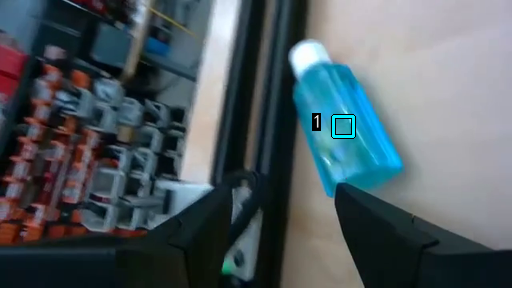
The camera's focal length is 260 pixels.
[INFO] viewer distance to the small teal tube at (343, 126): 12.3cm
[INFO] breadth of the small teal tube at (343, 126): 3.8cm
